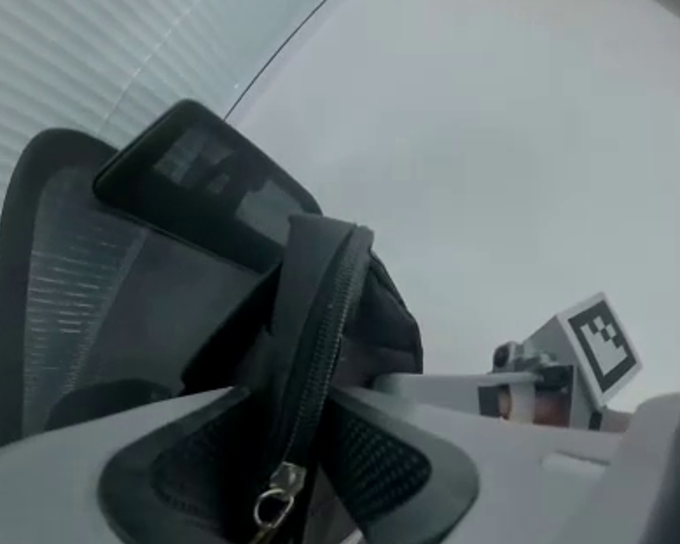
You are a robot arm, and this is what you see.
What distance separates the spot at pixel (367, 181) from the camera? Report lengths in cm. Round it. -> 54 centimeters
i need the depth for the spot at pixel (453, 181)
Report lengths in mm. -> 517 millimeters
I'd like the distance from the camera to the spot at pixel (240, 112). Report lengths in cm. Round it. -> 40 centimeters
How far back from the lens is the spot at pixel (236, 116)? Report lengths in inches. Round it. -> 16 inches
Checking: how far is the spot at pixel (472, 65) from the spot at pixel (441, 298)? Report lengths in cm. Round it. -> 51 centimeters
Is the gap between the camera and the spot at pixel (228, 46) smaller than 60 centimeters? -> yep
